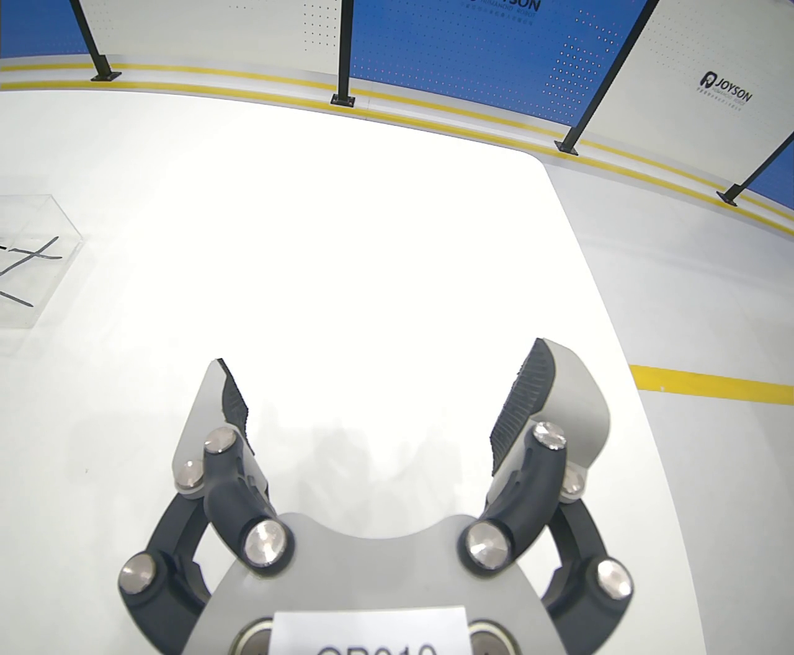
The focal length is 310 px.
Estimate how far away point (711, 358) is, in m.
1.17
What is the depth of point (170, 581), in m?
0.06
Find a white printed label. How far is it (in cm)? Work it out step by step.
Position in the image: (437, 631)
Edges: (272, 630), (468, 630)
Size in pixels = 468 - 272 = 196 px
Actual size ≈ 3.2 cm
Distance from the camera = focal length × actual size / size in pixels = 310 × 3.2 / 196 = 5.1 cm
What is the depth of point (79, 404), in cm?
17.3
